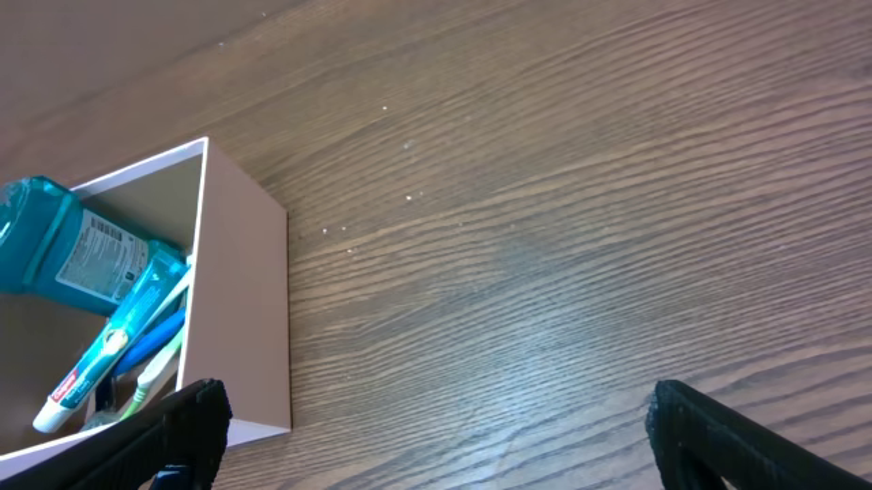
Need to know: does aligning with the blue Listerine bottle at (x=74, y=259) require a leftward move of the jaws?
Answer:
Yep.
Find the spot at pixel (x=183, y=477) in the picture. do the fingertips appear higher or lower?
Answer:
Higher.
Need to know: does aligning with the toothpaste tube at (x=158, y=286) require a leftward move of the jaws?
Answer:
Yep.
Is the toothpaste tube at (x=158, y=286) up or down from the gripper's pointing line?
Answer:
Down.
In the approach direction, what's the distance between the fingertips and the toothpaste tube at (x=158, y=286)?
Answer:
About 215 mm.
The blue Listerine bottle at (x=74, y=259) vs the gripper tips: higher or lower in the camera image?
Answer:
Higher.
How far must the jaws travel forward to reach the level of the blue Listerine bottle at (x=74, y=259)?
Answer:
About 194 mm.
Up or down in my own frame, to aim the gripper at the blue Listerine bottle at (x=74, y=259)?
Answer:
Down.
